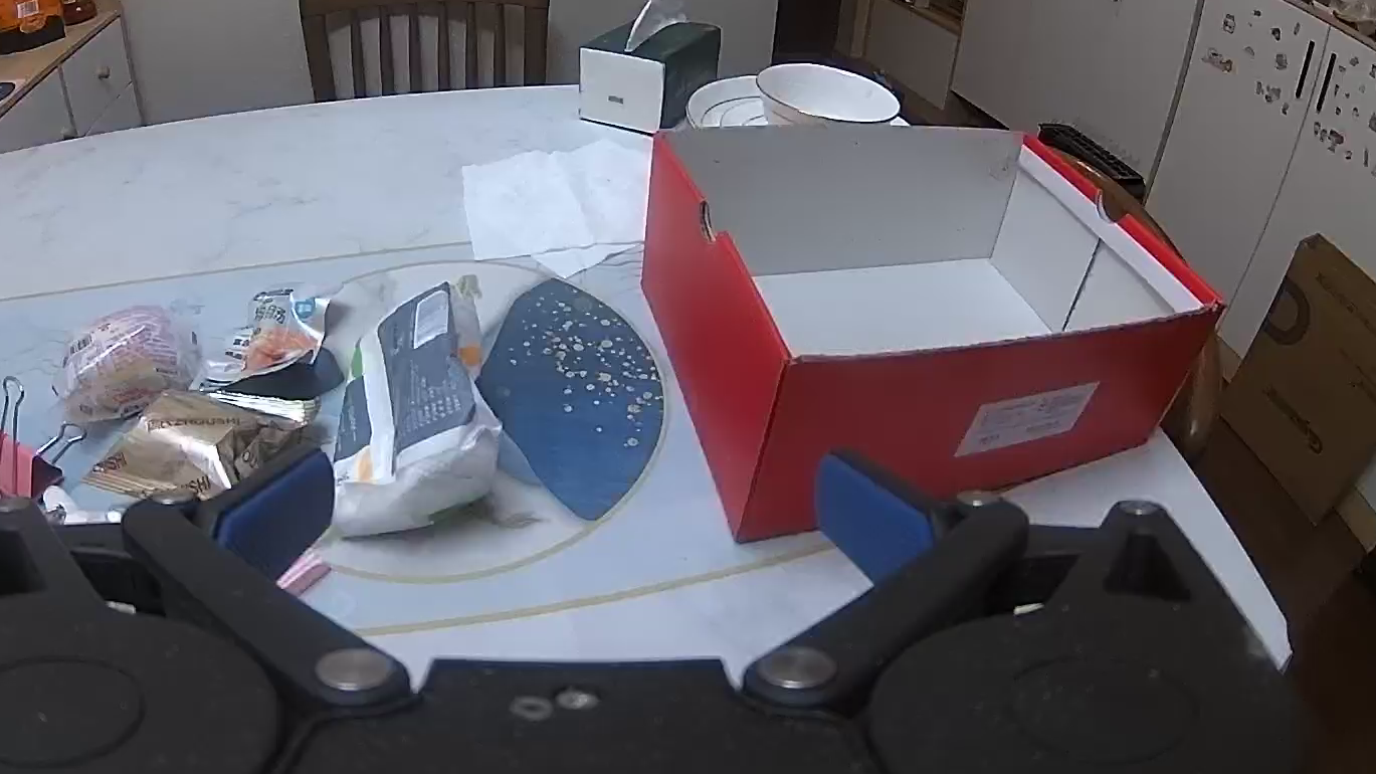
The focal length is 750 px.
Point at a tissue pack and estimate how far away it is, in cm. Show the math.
Pixel: (636, 88)
Opposite edges: (650, 35), (650, 133)
Size in pixels = 133 - 35 = 98 px
True size ≈ 9.0 cm
Depth = focal length × true size / size in pixels = 750 × 9.0 / 98 = 68.9 cm
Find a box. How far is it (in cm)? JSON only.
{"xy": [933, 302], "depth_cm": 46.7}
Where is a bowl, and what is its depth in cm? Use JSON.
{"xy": [843, 92], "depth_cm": 57.8}
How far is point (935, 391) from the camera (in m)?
0.272
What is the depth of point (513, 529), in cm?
32.2
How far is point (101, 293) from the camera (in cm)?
45.9
